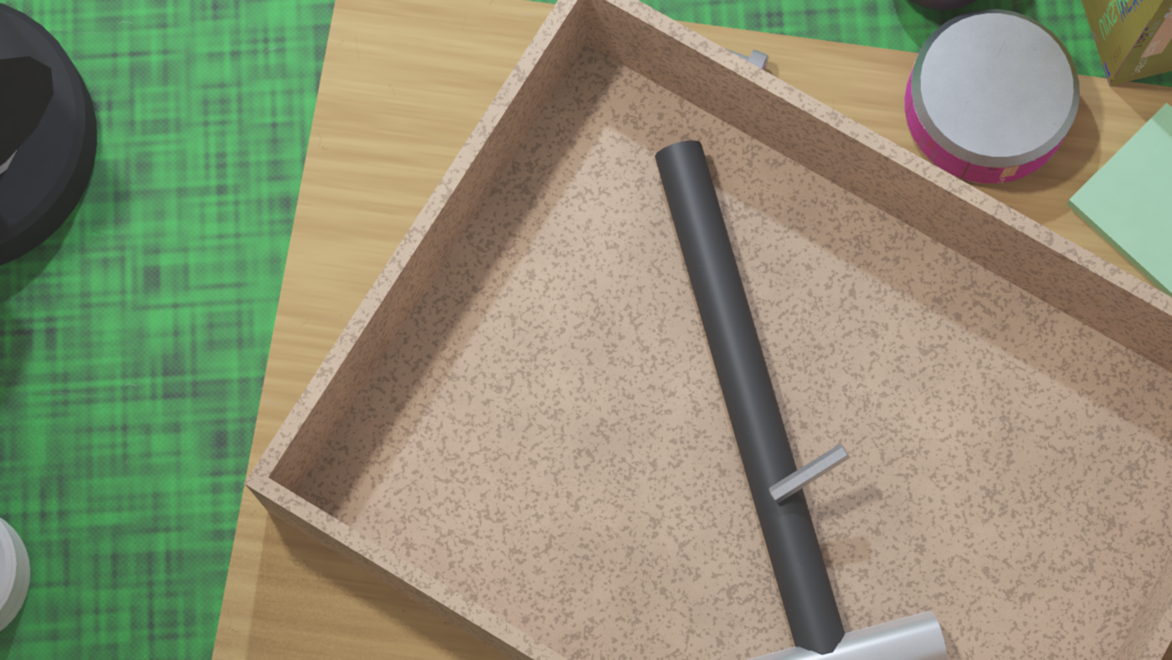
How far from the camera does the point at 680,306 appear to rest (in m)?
1.11

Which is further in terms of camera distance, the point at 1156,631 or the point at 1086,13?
the point at 1086,13

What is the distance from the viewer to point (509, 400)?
109.7cm

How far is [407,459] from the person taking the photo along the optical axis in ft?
3.58

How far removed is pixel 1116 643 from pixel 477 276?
1.193 ft

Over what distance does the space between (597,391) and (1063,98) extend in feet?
0.91

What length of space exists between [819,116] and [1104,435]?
8.46 inches

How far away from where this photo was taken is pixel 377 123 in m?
1.14

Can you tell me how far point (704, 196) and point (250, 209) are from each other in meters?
0.23

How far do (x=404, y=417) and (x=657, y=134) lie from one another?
19.6 centimetres

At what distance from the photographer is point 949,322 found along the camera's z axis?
110.6cm

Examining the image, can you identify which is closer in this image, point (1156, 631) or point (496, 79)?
point (1156, 631)

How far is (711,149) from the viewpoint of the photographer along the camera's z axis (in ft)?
3.71

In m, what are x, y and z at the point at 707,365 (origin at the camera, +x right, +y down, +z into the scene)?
(0.061, 0.018, 1.101)

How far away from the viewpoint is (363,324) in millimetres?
1033

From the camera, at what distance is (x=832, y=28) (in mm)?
1150

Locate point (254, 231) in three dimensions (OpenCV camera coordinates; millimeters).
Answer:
(-170, -50, 1124)

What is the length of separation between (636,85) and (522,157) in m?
0.07

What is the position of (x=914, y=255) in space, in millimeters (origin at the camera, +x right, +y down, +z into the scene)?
(167, -38, 1115)

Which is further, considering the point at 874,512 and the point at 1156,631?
the point at 874,512

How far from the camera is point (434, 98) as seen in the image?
3.743 feet
